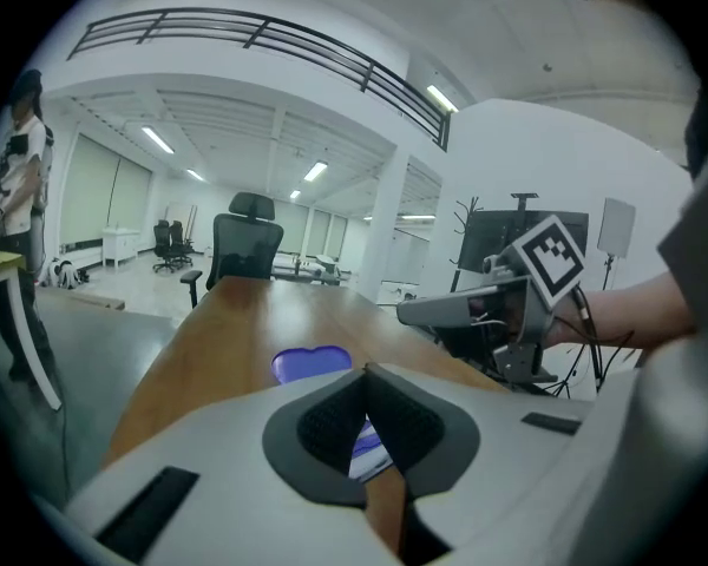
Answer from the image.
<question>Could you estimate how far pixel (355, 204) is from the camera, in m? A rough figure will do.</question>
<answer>about 4.85 metres</answer>
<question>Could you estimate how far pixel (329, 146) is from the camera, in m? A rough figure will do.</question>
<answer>about 2.51 metres</answer>
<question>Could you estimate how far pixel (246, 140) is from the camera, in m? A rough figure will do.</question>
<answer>about 2.40 metres</answer>
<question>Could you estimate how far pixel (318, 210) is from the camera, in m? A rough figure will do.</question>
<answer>about 5.23 metres</answer>
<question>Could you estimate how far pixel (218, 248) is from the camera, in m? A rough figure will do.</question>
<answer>about 1.10 metres</answer>
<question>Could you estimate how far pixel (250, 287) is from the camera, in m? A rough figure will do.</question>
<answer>about 0.61 metres</answer>
